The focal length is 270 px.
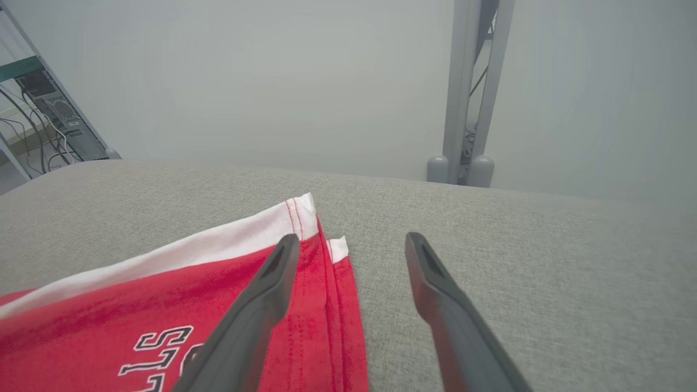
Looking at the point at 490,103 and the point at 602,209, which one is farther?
the point at 490,103

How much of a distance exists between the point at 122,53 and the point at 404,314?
813mm

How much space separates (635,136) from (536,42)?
20.0 centimetres

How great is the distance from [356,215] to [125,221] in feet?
0.760

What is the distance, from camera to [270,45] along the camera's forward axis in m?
0.476

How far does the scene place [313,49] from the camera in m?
0.454

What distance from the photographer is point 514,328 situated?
0.419 feet

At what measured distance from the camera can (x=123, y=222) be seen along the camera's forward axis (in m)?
0.260

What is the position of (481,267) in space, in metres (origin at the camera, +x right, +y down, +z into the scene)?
(0.079, 0.030, 0.158)

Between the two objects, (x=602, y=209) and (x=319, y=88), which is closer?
(x=602, y=209)

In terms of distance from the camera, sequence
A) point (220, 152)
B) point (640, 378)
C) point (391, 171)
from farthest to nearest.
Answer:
point (220, 152) > point (391, 171) > point (640, 378)

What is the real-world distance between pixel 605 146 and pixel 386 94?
34.5 centimetres

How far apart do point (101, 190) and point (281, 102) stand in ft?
1.113

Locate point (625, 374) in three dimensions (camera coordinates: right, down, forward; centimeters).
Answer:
(11.7, 6.7, 10.6)

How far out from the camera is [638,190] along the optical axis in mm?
405

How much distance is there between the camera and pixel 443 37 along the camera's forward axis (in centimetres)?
37.6

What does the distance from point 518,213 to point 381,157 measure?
373 mm

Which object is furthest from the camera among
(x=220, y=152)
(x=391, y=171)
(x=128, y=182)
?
(x=220, y=152)

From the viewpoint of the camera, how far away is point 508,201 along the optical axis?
0.207 m

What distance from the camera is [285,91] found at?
52.3cm

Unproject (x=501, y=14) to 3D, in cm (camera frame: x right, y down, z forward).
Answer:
(20.0, -26.2, 33.7)

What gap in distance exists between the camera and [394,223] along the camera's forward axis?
0.201 m

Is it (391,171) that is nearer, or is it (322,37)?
(322,37)
